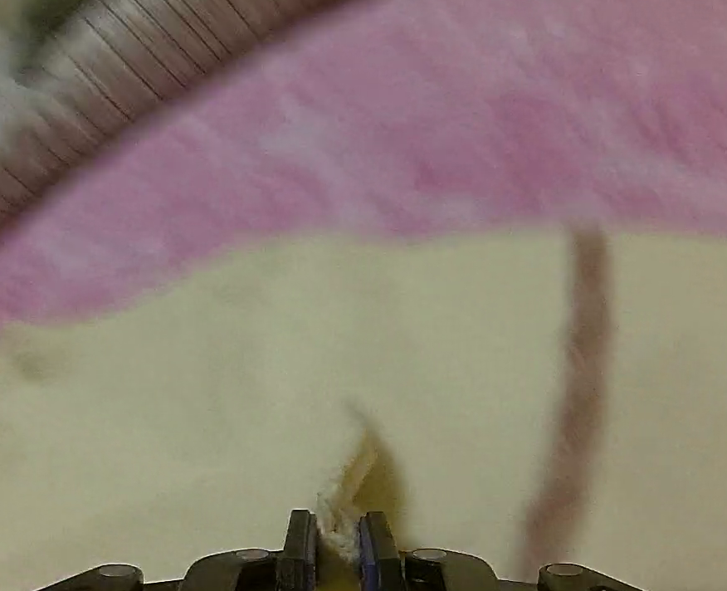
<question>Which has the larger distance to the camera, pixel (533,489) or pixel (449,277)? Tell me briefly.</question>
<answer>Given pixel (533,489) and pixel (449,277), the farther one from the lens is pixel (449,277).</answer>
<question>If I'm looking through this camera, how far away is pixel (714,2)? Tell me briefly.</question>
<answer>Relative to the camera, pixel (714,2) sits at a depth of 0.287 m.</answer>
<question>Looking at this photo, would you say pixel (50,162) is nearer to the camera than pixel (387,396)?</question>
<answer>No</answer>
